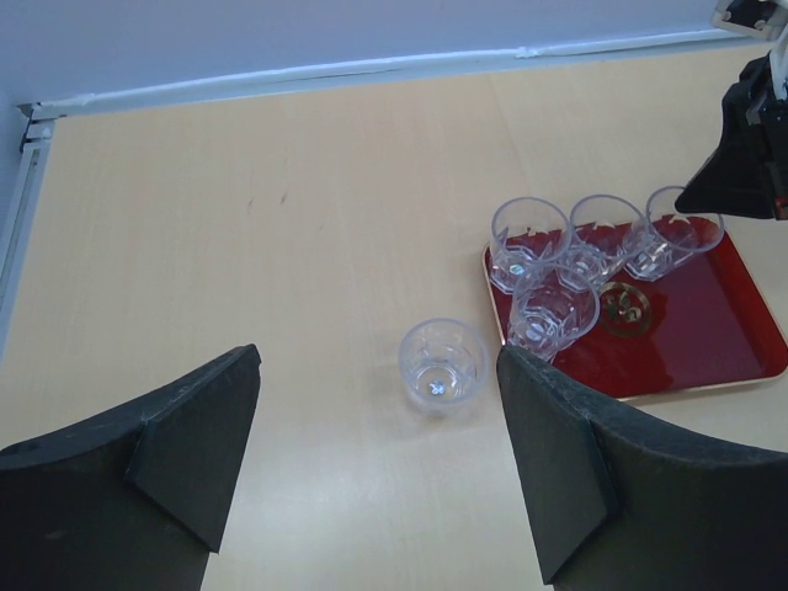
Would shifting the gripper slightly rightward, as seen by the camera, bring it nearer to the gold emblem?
yes
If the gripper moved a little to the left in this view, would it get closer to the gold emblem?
no
